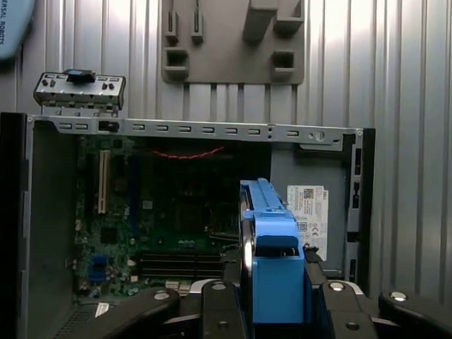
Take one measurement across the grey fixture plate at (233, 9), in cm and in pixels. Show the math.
Real size ≈ 20.1 cm
Opposite edges: (161, 6), (304, 6)
Size in the image = 304 - 161 = 143 px
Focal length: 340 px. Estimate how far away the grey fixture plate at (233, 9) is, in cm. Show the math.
Depth = focal length × real size / size in the image = 340 × 20.1 / 143 = 47.8 cm
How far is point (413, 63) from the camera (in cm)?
51.3
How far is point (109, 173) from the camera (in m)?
0.464
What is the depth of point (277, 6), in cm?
35.5
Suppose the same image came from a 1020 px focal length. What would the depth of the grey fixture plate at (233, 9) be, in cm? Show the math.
Depth = focal length × real size / size in the image = 1020 × 20.1 / 143 = 143.4 cm
